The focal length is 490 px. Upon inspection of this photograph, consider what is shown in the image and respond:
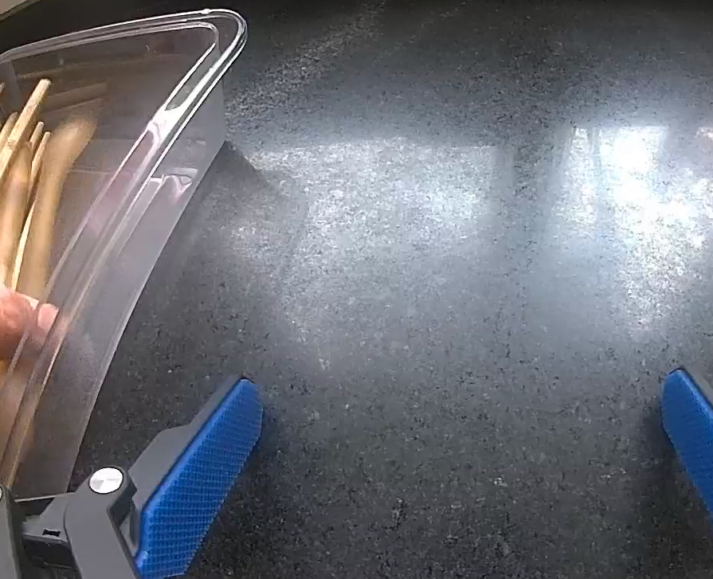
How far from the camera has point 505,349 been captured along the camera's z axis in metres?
0.119

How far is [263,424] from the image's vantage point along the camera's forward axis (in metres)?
0.122

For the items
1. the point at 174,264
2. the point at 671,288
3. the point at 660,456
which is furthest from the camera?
the point at 174,264

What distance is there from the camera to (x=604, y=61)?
0.170 meters

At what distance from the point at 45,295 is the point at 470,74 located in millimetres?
167

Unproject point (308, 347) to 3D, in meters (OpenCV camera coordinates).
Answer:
(-0.013, 0.016, 0.130)

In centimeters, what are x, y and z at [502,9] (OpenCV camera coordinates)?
(6.7, -13.6, 20.2)

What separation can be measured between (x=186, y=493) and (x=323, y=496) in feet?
0.120

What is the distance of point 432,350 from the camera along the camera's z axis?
0.123 meters

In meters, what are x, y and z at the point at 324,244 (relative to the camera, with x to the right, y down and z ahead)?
(-0.010, -0.013, 0.147)

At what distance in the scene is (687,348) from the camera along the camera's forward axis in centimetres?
10.7

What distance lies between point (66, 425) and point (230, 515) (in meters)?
0.058

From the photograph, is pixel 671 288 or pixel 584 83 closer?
pixel 671 288

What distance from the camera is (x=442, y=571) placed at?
0.095 m

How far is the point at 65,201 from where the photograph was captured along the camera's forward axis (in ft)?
0.578

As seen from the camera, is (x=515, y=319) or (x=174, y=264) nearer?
(x=515, y=319)

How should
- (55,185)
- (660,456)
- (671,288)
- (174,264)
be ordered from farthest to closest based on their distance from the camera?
(55,185)
(174,264)
(671,288)
(660,456)

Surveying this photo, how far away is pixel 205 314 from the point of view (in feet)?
0.465

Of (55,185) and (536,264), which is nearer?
(536,264)

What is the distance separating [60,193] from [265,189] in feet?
0.318

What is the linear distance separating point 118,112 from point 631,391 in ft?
0.738

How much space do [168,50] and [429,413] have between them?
0.161m

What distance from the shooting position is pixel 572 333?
0.384 ft
